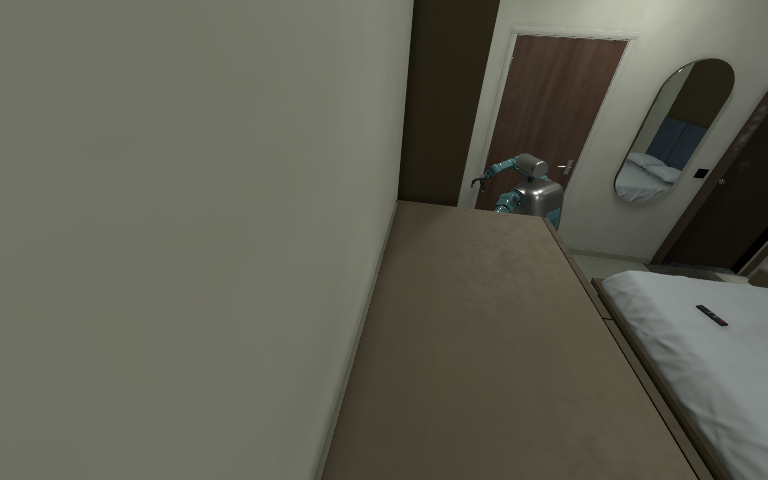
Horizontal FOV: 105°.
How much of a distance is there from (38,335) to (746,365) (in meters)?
2.685

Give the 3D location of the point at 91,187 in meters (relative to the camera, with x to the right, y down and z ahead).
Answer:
(-0.071, -0.013, 0.071)

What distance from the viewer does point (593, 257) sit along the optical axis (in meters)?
3.434

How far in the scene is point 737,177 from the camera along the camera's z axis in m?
2.855

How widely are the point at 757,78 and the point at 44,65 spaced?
4.057 metres

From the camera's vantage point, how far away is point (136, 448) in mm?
94

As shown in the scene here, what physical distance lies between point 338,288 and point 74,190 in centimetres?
27.6

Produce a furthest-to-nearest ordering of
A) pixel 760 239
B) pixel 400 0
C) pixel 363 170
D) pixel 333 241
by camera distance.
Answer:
pixel 760 239 → pixel 400 0 → pixel 363 170 → pixel 333 241

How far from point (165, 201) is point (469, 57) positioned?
84.6 centimetres

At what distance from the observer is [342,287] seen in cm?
35.4

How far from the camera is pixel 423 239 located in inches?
30.06

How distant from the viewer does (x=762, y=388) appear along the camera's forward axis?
1519 mm

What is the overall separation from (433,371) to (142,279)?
438 mm

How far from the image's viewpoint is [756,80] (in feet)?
7.833

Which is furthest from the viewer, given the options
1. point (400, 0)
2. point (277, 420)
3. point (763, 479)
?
point (763, 479)

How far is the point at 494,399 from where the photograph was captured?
42.2 cm

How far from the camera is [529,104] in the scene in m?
2.733

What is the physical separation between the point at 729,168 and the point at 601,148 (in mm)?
1234

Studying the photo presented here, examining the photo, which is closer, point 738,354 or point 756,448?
point 756,448

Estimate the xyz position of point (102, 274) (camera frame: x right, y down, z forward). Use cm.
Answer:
(-7.3, 0.9, 7.7)

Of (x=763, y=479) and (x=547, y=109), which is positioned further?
(x=547, y=109)

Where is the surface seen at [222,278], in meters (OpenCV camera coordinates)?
(-0.069, 0.016, 0.126)

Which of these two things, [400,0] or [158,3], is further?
[400,0]
